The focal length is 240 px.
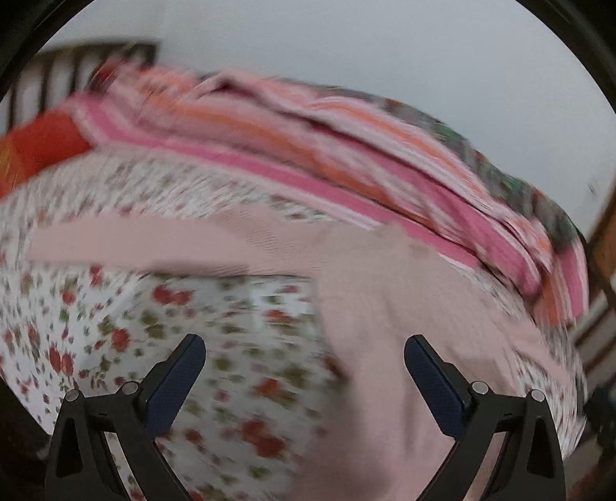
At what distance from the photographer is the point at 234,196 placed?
377 millimetres

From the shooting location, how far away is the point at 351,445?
14.3 centimetres

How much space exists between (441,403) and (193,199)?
0.369 metres

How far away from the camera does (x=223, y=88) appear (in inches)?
18.06

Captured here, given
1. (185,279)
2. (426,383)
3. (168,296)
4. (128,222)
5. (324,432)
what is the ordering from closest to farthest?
(426,383) < (324,432) < (168,296) < (185,279) < (128,222)

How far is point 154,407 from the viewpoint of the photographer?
0.055 m

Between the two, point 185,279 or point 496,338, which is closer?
point 185,279

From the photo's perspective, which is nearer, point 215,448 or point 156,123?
point 215,448

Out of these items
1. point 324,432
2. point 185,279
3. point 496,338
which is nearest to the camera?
point 324,432

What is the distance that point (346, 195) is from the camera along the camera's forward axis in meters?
0.503

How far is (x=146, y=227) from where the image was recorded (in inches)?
9.76

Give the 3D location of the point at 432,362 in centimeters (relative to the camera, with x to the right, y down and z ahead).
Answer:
(5.2, 4.6, 8.3)

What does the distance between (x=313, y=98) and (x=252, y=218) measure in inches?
14.01

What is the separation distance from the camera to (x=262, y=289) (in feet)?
0.785

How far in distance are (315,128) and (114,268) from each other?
17.27 inches

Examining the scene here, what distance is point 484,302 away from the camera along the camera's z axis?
389 millimetres

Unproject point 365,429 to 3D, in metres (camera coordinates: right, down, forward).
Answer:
(0.049, 0.147, 0.155)

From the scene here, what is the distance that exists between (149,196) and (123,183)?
0.243 ft

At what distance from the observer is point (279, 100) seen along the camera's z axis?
43.9 centimetres

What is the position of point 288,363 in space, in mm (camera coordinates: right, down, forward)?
(-16, 93, 184)

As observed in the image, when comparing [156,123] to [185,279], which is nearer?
[185,279]

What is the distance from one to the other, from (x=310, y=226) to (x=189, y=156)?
1.000 ft

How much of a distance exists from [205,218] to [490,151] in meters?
0.822
